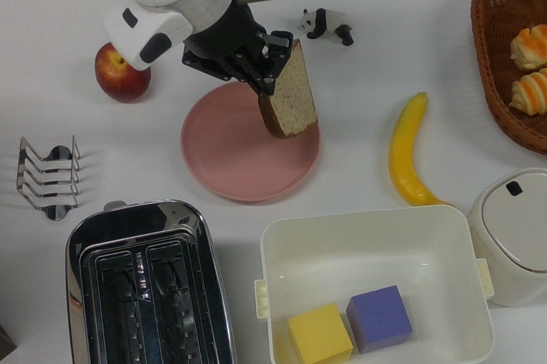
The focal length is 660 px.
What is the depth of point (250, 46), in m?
0.682
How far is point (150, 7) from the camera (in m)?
0.576
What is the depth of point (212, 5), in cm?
58.8
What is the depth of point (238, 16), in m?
0.635
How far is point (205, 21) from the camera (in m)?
0.597
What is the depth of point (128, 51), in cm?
59.8
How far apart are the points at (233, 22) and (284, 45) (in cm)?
7.2
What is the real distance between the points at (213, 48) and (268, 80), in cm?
12.4
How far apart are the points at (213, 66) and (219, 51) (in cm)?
9.0
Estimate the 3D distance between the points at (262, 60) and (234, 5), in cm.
11.3
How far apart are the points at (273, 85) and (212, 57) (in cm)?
12.5
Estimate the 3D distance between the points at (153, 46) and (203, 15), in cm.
5.4
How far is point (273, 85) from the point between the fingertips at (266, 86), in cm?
2.1
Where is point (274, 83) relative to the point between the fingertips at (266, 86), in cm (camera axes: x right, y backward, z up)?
1.0, 1.9, 0.1
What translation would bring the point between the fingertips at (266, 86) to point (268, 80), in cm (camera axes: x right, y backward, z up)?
0.4, 3.1, 0.1
